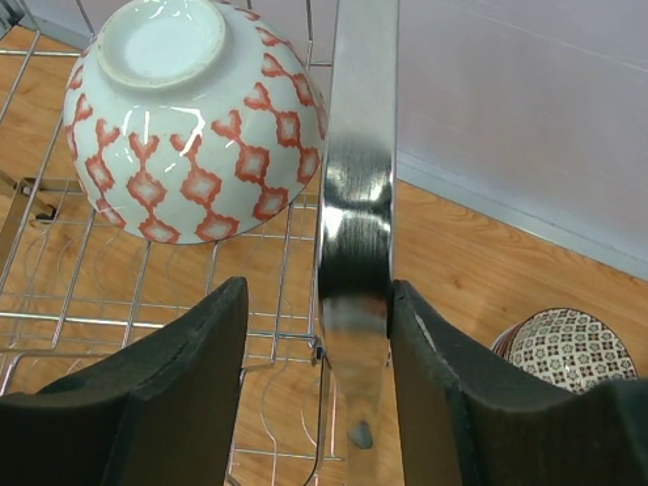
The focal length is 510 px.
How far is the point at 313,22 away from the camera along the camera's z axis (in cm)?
48.7

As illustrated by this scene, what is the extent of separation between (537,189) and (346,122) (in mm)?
467

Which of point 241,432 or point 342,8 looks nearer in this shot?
point 342,8

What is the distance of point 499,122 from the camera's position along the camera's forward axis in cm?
48.6

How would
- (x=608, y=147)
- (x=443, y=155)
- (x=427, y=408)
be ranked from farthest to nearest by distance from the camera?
(x=443, y=155), (x=608, y=147), (x=427, y=408)

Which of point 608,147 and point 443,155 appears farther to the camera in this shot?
point 443,155

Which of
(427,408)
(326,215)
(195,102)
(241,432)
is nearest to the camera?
(427,408)

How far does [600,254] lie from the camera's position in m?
0.56

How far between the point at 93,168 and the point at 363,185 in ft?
0.38

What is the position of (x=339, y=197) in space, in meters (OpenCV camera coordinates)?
(0.004, -0.012, 0.133)

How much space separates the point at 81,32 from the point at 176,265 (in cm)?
40.5

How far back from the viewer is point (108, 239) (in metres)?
0.59

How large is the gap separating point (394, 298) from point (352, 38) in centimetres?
8.0

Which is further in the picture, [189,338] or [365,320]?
[365,320]

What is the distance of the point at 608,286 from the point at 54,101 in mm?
719

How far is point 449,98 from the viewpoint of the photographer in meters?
0.49

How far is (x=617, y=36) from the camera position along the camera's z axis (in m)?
0.35

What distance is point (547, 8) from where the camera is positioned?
359mm

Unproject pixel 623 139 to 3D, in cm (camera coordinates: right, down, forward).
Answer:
(26.2, -9.0, 43.0)

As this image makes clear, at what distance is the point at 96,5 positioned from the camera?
0.66 meters

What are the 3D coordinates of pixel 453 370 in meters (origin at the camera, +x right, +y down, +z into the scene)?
(0.021, 0.021, 0.082)

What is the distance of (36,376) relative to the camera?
53.8 centimetres

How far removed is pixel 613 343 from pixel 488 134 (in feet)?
0.75
